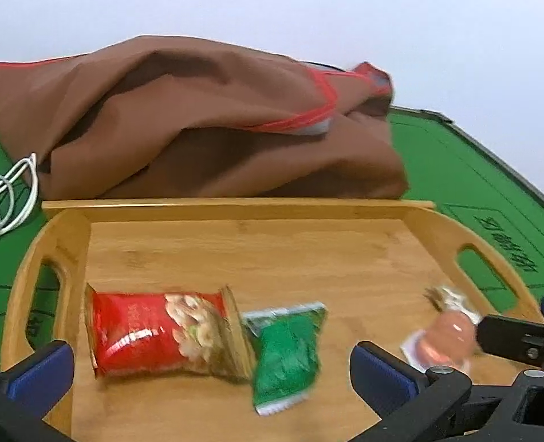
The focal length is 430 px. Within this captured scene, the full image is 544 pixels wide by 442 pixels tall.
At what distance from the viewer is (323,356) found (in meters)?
0.256

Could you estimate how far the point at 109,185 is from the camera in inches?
13.09

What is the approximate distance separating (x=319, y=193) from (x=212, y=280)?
0.486 ft

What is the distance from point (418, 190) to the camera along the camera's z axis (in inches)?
20.79

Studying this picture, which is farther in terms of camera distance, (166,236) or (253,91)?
(253,91)

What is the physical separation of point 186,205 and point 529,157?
1.057 meters

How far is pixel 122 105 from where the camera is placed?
334 millimetres

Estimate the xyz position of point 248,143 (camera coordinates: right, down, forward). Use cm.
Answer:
(-2.0, -6.7, 36.7)

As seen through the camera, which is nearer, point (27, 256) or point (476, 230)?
point (27, 256)

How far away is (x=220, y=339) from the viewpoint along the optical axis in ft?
0.724

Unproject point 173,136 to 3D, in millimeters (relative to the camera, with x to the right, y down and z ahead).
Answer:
(-73, -64, 311)

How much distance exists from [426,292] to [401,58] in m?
0.658

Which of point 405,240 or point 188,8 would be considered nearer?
point 405,240

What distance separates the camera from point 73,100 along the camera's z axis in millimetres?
331

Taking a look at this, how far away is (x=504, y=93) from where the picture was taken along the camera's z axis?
914mm

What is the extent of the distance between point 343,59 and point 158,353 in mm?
753

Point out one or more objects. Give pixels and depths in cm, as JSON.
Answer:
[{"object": "crumpled brown cloth", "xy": [195, 132], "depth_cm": 34.3}, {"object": "bamboo tray", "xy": [252, 247], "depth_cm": 34.2}, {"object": "pink jelly cup", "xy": [447, 335], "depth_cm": 24.9}, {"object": "green packet", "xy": [287, 355], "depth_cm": 22.3}, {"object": "red nut packet", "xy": [161, 332], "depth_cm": 20.6}, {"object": "gold-and-white wrapped bar", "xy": [450, 298], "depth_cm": 30.3}]

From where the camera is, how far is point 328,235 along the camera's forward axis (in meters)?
0.374
